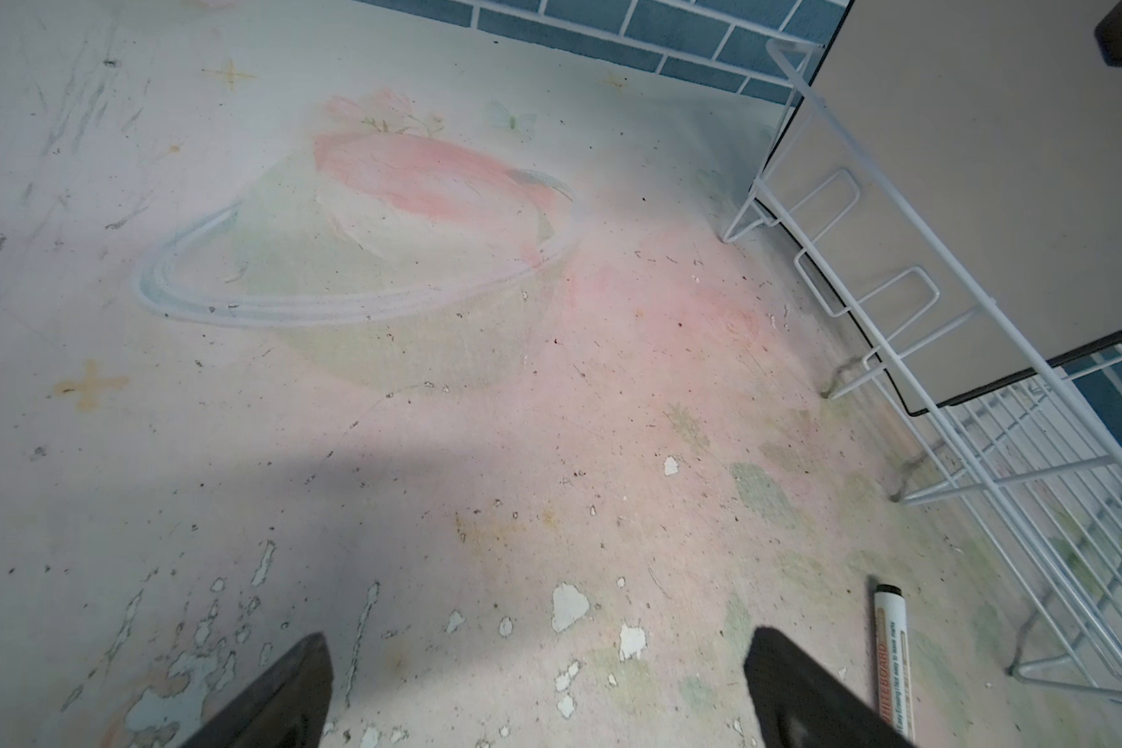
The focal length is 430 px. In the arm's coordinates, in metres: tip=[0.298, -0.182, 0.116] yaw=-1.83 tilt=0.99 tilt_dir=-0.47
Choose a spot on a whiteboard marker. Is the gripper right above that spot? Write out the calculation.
Whiteboard marker: pixel (891, 651)
Going straight down, the gripper lands at: (454, 651)
Error right in the picture ≈ 0.244 m
Error up in the picture ≈ -0.002 m
Picture right, in the arm's axes = (cos(yaw), sin(yaw)) = (cos(-1.83), sin(-1.83)) = (-0.256, -0.967)
Picture up, in the arm's axes = (-sin(yaw), cos(yaw)) = (0.967, -0.256)
Move = error right · picture right + error up · picture up = 0.244 · (-0.256, -0.967) + (-0.002) · (0.967, -0.256) = (-0.064, -0.235) m
Target = tip + move = (0.298, -0.182) + (-0.064, -0.235) = (0.234, -0.417) m
Length of the move = √((-0.064)² + (-0.235)²) = 0.244 m
Lined up (within 0.02 m)? 0.244 ≥ 0.02, so no
